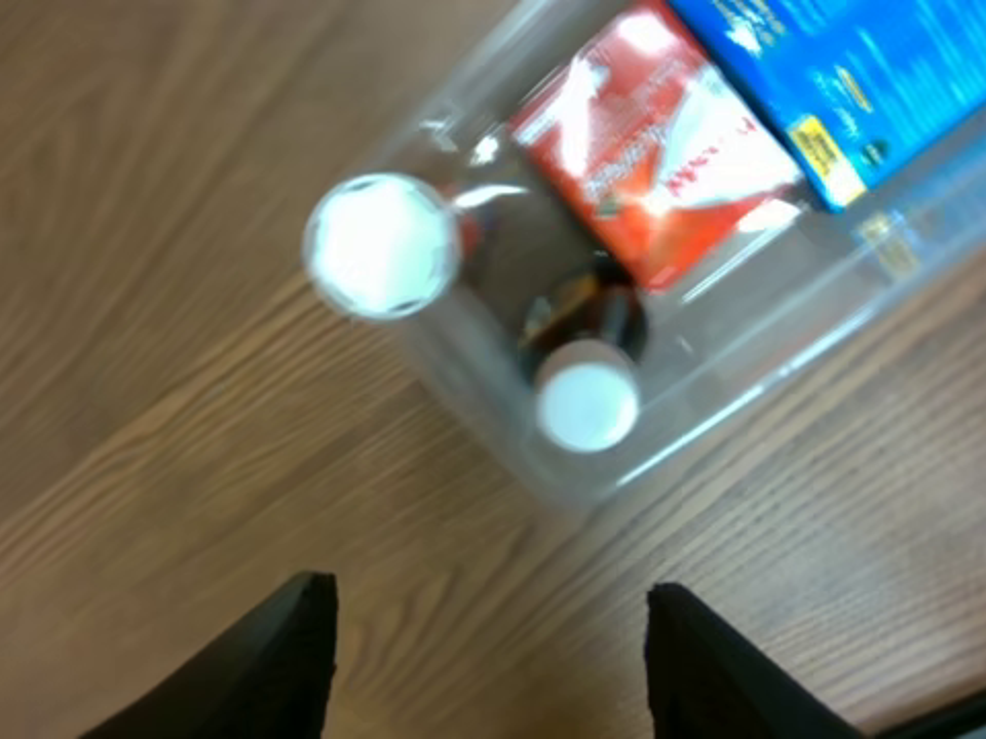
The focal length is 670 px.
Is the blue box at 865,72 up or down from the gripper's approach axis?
up
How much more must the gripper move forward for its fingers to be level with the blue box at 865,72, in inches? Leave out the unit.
7.1
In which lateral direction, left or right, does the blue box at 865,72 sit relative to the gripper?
right
